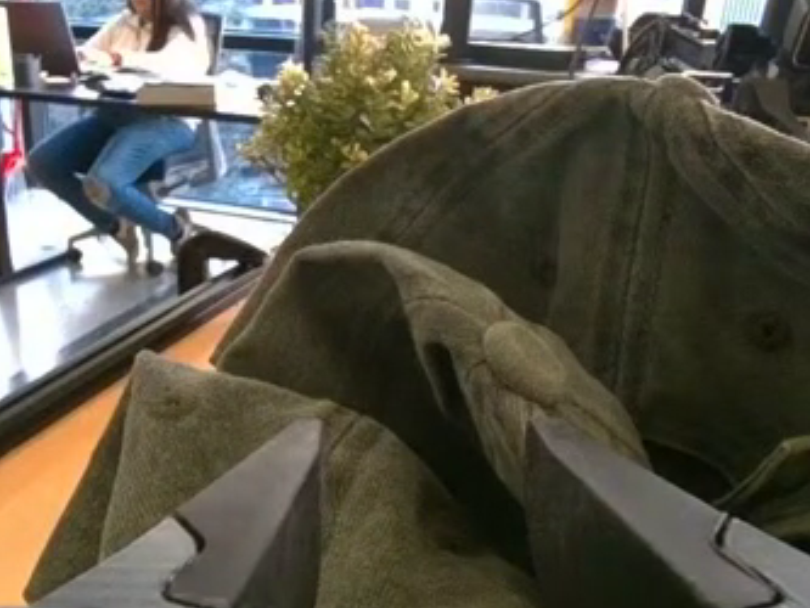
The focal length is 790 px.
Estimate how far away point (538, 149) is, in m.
0.189
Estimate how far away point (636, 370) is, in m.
0.184
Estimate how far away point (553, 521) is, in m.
0.093
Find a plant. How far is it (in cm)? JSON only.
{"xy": [380, 91], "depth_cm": 52.9}
